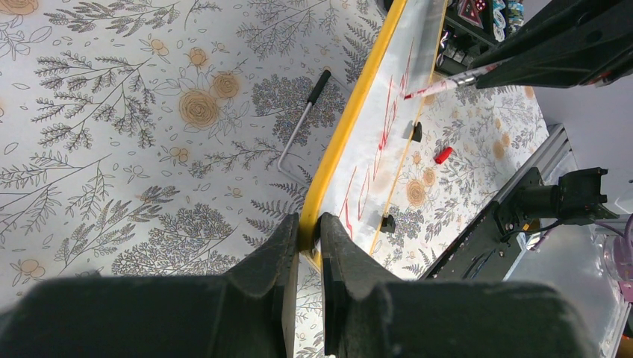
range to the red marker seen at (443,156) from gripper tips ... 427 mm
